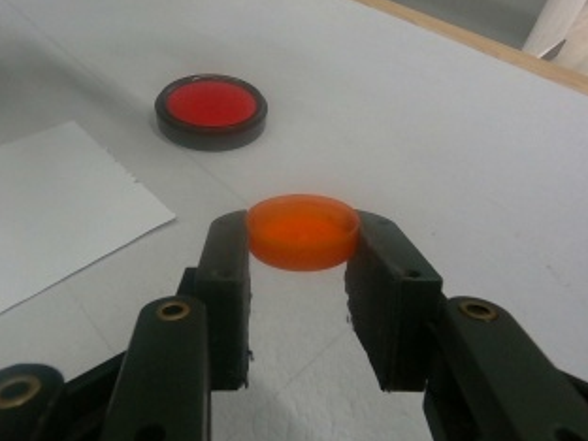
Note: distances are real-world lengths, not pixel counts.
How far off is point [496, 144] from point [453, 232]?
about 9.9 centimeters
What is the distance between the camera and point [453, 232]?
about 21.4 centimeters
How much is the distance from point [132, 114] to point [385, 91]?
about 18.1 centimeters
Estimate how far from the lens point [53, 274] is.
about 16.5 centimeters
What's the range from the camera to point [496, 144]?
about 27.8 centimeters
